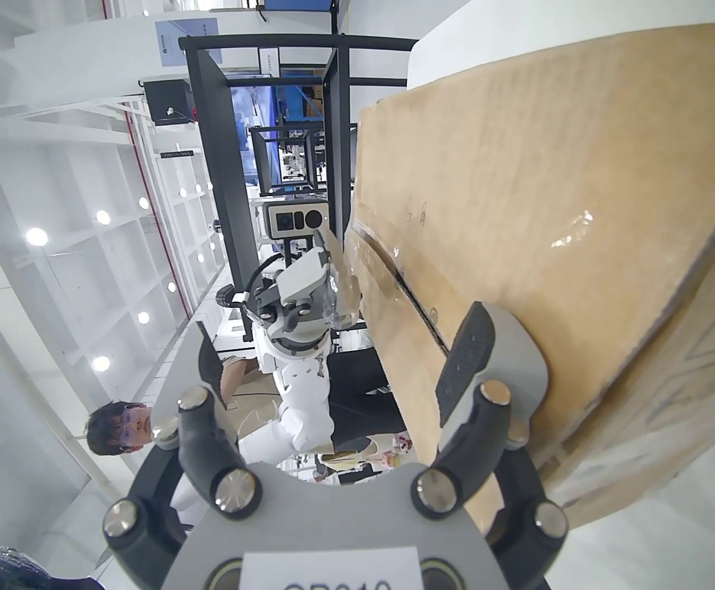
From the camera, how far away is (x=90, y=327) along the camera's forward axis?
12.178 ft

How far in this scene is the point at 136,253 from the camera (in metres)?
4.482

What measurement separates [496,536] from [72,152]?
5.536m

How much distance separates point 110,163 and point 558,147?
5990 millimetres

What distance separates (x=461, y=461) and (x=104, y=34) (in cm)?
449.1

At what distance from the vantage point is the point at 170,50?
8.726ft

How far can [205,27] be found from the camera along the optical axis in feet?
8.555

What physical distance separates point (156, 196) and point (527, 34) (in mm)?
5797

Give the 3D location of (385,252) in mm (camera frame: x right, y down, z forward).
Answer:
(30, -27, 225)

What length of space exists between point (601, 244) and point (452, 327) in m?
0.080

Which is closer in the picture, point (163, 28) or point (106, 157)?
point (163, 28)

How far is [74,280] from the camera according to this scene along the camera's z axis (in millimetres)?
3531

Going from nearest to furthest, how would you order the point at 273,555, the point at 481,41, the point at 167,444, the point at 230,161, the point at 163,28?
the point at 273,555
the point at 167,444
the point at 481,41
the point at 230,161
the point at 163,28

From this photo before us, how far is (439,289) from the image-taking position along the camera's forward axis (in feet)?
0.476

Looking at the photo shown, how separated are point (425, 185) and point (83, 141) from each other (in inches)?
217.71

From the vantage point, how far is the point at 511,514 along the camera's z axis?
0.210 feet

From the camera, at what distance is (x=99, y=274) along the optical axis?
12.887 feet

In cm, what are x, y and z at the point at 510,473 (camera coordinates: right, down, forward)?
(4.5, 5.2, 7.1)

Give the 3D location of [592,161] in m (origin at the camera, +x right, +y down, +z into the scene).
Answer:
(0.059, -0.030, 0.060)

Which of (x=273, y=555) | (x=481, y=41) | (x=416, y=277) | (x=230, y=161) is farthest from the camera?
(x=230, y=161)

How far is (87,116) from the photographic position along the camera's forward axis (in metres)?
3.615

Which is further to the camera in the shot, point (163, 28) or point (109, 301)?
point (109, 301)

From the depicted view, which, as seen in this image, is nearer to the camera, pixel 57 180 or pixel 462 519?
pixel 462 519
